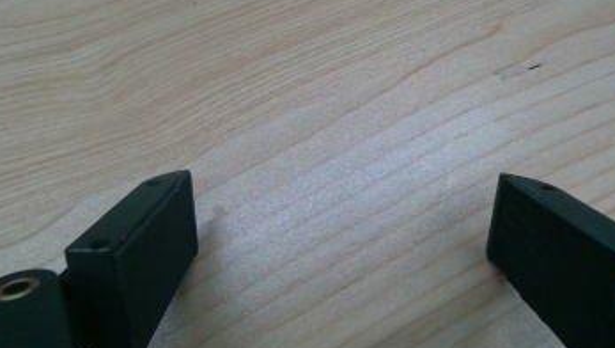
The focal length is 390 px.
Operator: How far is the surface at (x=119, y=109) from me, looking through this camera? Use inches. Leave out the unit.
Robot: 5.1
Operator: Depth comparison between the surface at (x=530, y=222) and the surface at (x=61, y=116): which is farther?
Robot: surface at (x=61, y=116)
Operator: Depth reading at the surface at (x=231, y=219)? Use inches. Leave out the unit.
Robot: 4.5
